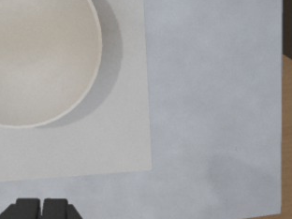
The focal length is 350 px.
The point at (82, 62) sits 33.2cm from the camera.
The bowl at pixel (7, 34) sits 33.4cm from the camera.
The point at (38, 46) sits 34.3cm from the camera.
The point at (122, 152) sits 41.3cm from the camera.
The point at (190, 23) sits 35.9cm from the camera.
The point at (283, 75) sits 130.0cm from the camera.
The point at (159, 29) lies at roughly 35.8cm from the camera.
